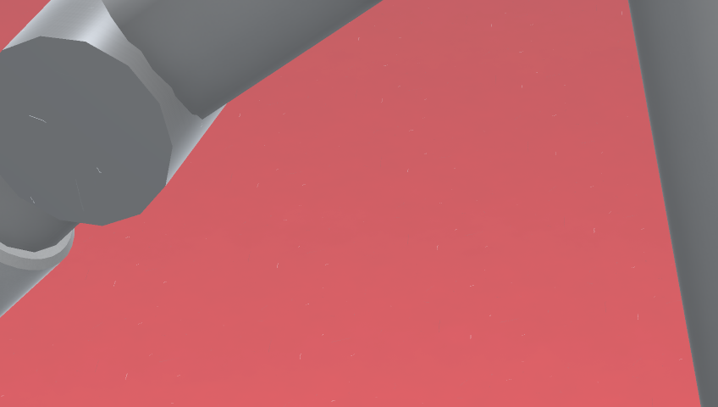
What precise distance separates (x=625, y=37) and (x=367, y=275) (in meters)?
0.76

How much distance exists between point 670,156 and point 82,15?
0.21m

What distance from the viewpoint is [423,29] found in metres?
3.28

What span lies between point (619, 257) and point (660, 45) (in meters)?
2.04

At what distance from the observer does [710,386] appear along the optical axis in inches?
29.18

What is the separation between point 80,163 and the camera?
76.1 centimetres

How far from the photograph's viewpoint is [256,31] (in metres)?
0.72

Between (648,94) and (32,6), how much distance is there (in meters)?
2.77

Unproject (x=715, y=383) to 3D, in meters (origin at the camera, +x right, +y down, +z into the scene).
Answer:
(0.122, 0.061, 0.737)

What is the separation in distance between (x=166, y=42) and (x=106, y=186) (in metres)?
0.06

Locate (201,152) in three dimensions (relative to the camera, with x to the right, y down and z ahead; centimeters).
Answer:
(-21.6, -7.0, 296.6)

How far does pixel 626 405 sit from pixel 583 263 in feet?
1.00

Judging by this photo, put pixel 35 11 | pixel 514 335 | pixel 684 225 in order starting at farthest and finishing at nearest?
pixel 35 11
pixel 514 335
pixel 684 225

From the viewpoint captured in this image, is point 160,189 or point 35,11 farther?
point 35,11

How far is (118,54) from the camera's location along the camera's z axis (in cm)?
73.7

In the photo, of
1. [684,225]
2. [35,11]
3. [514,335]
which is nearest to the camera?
[684,225]

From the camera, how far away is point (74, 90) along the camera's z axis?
0.75 m

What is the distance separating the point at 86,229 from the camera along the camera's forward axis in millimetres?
2797

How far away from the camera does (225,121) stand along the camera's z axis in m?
3.04

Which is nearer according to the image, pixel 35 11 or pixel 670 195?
pixel 670 195

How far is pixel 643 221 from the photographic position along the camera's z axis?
2774mm

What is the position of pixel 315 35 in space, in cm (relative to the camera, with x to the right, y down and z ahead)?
(-1.5, -5.7, 73.1)
